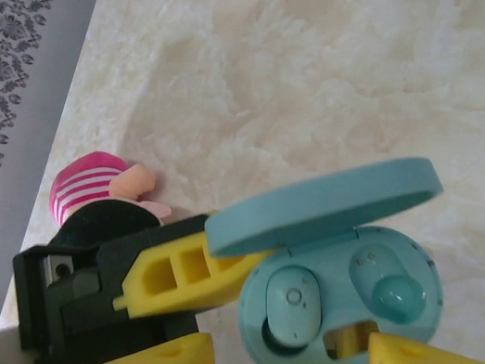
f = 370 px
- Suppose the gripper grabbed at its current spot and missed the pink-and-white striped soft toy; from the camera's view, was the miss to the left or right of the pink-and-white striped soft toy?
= right
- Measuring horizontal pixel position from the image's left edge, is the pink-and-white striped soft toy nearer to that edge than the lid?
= yes
